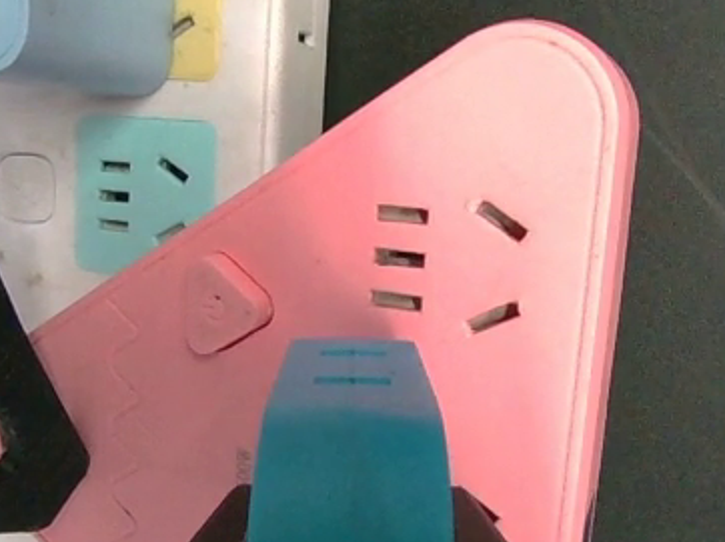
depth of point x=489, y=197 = 4.5 inches
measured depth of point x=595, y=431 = 4.6 inches
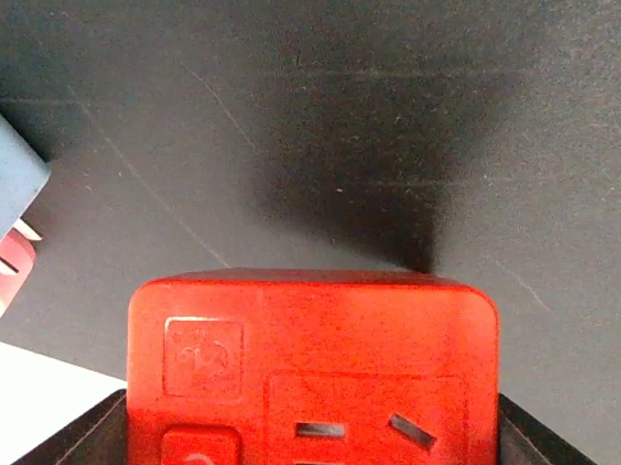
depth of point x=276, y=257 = 5.9 inches
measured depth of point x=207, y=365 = 3.1 inches
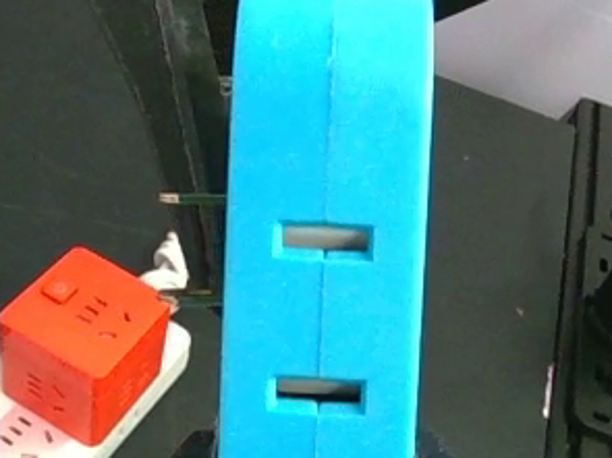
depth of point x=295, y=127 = 2.7 inches
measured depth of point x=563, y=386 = 21.1 inches
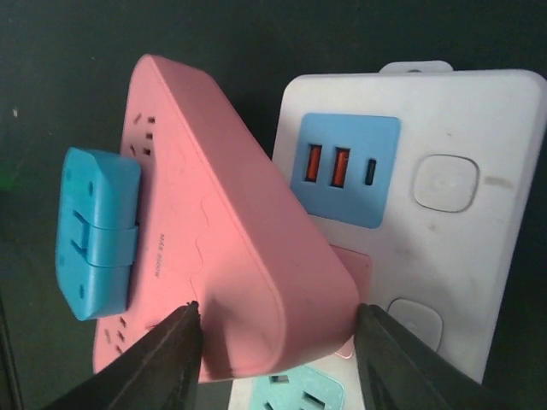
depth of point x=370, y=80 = 4.1 inches
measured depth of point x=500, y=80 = 3.3 inches
